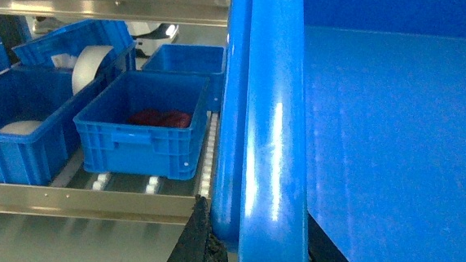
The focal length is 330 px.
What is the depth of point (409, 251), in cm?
22.5
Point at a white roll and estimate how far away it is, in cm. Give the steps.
Pixel: (87, 68)
Opposite edges: (72, 89), (99, 45)
Span in the image = √((99 − 72)² + (89 − 45)²) = 52 px
Physical span ≈ 18.8 cm
Distance from the camera = focal length × physical span / span in the image = 330 × 18.8 / 52 = 119.3 cm
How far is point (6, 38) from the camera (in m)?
1.218
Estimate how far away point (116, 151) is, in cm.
92.5
